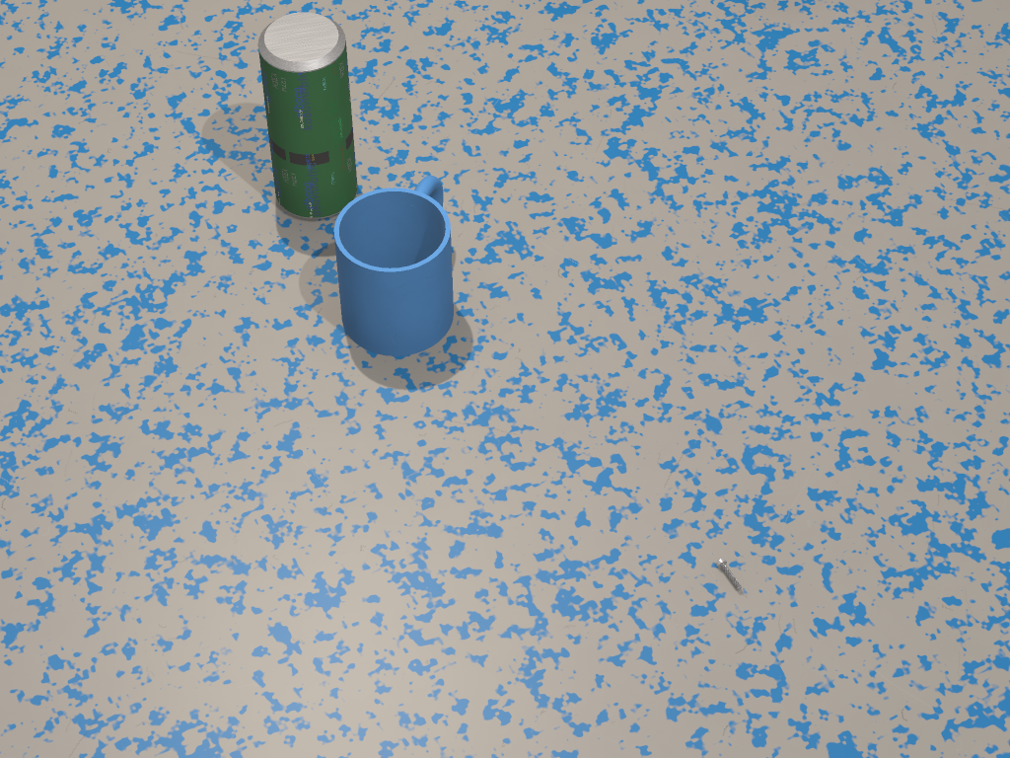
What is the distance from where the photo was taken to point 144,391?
4.606ft

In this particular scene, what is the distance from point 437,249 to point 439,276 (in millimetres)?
20

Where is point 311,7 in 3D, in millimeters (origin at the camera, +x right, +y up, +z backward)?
(-135, 259, -1629)

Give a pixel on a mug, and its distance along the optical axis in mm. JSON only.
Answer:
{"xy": [396, 295], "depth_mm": 1379}

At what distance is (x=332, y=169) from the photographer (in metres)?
1.462

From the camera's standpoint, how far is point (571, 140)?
1.541 m

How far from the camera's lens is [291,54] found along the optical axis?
139.8cm

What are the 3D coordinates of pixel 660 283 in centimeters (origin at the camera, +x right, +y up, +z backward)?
(9.7, 5.9, -145.7)

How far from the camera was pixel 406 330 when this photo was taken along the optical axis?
1.403 meters

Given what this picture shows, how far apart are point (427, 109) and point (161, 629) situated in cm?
44.0

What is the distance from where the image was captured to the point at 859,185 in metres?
1.512

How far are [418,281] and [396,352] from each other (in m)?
0.061

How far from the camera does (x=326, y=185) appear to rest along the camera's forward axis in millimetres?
1470

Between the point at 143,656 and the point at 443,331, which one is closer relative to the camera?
the point at 143,656

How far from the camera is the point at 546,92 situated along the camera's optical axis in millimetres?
1571

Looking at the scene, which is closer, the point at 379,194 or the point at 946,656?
the point at 946,656

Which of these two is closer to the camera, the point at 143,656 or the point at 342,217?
the point at 143,656

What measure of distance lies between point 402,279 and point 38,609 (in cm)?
28.2
